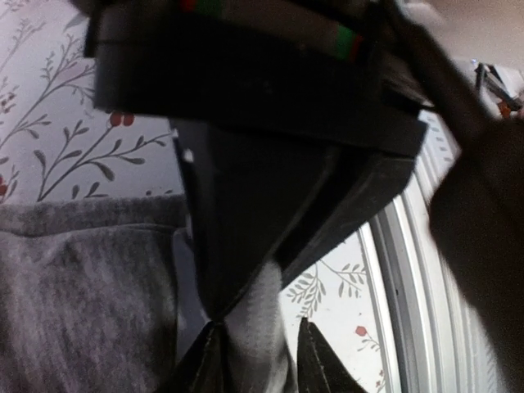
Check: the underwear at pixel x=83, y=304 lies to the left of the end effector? yes
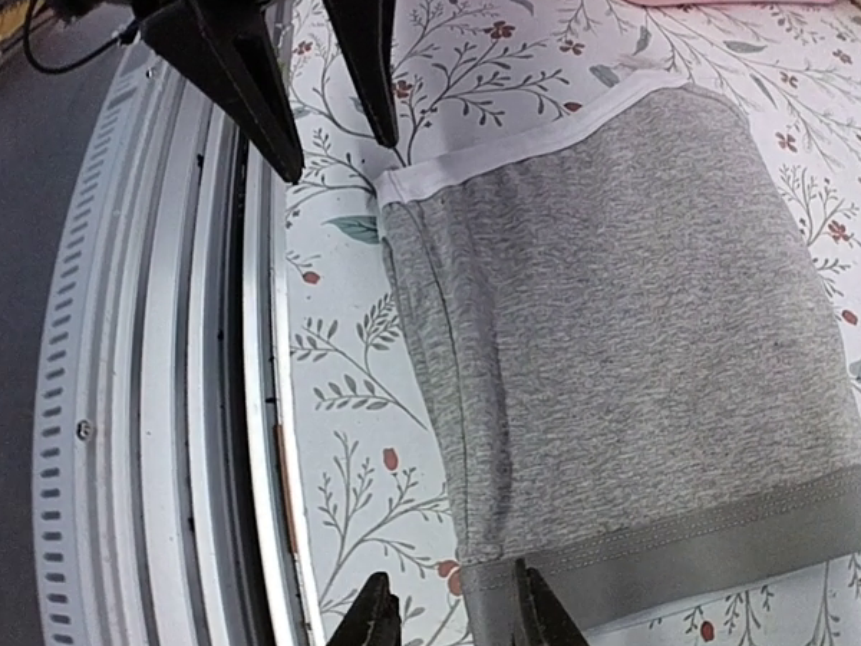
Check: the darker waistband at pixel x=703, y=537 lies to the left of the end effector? no
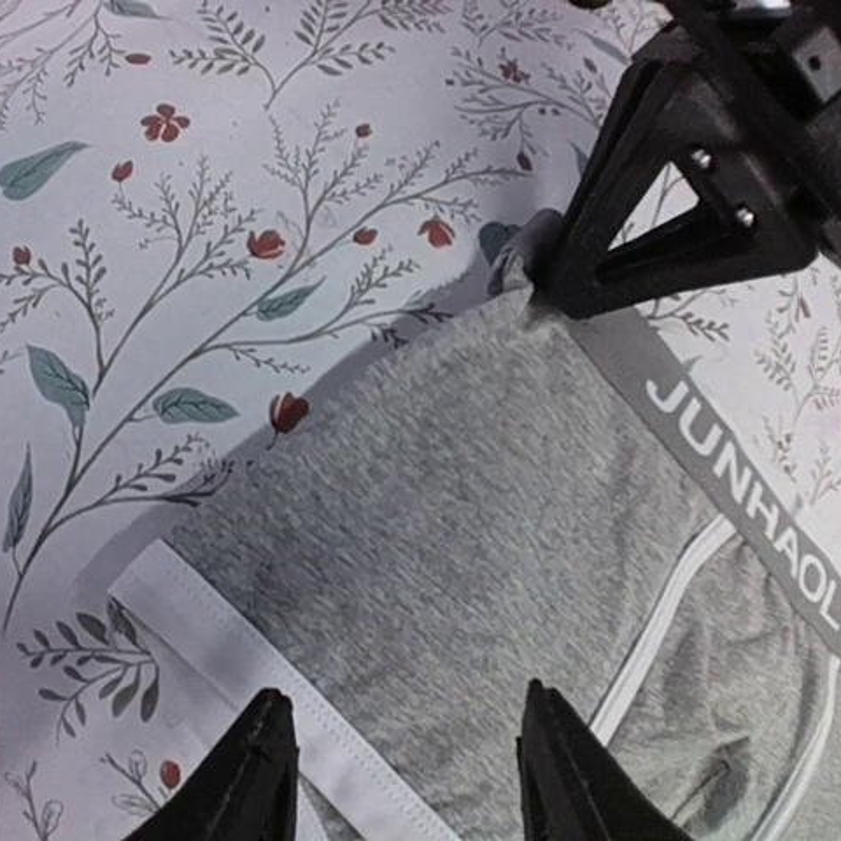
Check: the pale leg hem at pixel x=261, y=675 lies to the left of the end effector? yes
